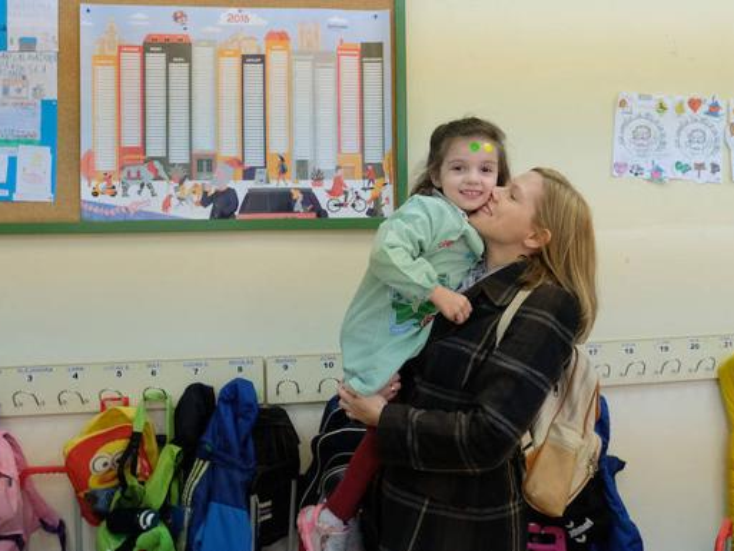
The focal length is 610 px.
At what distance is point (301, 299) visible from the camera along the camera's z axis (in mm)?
1909

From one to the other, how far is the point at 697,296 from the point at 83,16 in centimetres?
216

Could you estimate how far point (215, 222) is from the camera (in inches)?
72.3

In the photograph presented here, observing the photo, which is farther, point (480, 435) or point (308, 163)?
point (308, 163)

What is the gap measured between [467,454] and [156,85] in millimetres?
1398

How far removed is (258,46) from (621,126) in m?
1.19

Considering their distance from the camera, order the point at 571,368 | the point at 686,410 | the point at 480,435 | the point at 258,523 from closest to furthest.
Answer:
the point at 480,435, the point at 571,368, the point at 258,523, the point at 686,410

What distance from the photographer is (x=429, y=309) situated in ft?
4.27

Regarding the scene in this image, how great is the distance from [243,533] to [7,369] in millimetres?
843

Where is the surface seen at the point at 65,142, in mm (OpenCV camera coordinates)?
(-884, -390, 1807)

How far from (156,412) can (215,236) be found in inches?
22.2

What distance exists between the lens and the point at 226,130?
184 centimetres

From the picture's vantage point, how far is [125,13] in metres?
1.81

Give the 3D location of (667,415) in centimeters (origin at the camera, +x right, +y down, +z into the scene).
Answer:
(104, 48, 209)

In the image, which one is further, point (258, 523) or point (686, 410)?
point (686, 410)

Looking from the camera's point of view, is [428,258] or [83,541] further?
[83,541]

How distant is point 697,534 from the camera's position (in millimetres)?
2113

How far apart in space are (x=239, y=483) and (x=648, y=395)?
138cm

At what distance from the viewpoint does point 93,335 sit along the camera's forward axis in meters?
1.86

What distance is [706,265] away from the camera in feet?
6.84

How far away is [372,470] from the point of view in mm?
1311

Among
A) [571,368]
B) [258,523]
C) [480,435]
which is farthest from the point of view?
[258,523]

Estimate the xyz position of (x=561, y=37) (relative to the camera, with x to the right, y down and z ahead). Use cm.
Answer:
(63, -77, 197)
